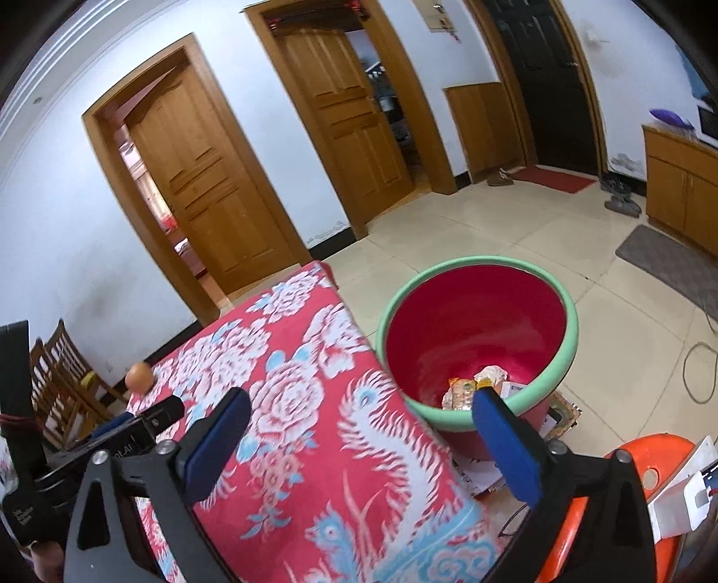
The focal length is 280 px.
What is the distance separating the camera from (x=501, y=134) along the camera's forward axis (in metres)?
1.89

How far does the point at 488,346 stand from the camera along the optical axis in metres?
0.45

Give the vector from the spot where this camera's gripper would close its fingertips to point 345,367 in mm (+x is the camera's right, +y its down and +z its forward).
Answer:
(-17, 23, 162)

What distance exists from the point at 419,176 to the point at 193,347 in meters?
2.96

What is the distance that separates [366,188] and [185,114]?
161.8 cm

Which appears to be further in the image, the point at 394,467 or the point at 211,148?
the point at 211,148

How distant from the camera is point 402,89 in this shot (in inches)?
63.76

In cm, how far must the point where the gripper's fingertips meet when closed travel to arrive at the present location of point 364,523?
12.0

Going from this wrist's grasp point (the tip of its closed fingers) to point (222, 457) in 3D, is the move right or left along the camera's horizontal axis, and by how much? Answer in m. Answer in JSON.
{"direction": "left", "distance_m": 0.051}

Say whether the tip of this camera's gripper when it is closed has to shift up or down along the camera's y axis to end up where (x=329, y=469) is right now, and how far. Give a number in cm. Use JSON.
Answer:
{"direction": "down", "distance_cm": 9.5}

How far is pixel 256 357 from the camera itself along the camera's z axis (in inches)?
14.61

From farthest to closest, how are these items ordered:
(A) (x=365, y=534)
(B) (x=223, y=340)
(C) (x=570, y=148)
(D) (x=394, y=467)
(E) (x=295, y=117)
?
1. (C) (x=570, y=148)
2. (E) (x=295, y=117)
3. (B) (x=223, y=340)
4. (D) (x=394, y=467)
5. (A) (x=365, y=534)

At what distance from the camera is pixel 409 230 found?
1.81m

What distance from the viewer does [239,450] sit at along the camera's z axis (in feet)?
0.82

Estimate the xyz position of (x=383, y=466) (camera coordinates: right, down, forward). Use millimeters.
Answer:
(18, 120, 190)

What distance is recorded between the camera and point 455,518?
0.448ft

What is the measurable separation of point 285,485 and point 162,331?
83.75 inches

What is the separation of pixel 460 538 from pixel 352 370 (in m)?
0.20

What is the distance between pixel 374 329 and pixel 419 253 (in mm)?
598

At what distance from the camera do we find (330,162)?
5.440 ft

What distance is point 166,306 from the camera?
1.68 metres

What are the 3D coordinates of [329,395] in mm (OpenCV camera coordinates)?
(-31, 85, 269)

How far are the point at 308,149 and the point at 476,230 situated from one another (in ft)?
3.90

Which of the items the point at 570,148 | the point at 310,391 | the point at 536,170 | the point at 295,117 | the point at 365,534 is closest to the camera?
the point at 365,534

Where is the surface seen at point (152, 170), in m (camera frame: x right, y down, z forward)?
(-1.674, -1.142, 1.527)

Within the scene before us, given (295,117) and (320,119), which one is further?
(320,119)
